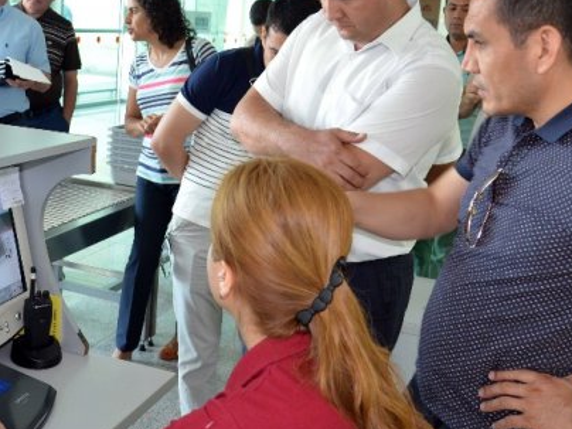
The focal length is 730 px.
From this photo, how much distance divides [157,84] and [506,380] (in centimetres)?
213

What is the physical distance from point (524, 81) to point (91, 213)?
6.55 ft

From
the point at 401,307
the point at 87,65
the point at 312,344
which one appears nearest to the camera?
the point at 312,344

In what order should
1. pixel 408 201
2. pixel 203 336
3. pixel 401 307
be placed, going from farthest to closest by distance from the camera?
pixel 203 336 → pixel 401 307 → pixel 408 201

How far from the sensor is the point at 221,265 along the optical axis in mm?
1064

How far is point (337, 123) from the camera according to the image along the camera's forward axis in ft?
5.61

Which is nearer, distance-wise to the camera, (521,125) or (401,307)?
(521,125)

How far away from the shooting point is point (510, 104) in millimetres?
1246

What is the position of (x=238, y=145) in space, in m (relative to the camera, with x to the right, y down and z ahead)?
(-0.14, -0.21, 2.17)

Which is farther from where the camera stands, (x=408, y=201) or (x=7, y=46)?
(x=7, y=46)

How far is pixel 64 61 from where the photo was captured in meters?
3.79

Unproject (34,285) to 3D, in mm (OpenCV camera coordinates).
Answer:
(-590, 167, 1669)

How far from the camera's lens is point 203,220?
2203 millimetres

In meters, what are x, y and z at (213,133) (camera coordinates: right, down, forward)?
(-0.22, -0.25, 2.21)

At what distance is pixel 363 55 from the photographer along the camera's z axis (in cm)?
169

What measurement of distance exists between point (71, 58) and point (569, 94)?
10.3ft

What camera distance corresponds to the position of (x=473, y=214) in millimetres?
1355

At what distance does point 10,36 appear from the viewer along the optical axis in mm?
3293

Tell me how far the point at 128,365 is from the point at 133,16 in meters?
1.75

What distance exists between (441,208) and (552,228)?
0.43m

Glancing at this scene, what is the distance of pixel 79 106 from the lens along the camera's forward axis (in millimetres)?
6906

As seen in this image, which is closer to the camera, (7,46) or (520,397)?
(520,397)

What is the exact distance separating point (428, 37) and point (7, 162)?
961 millimetres
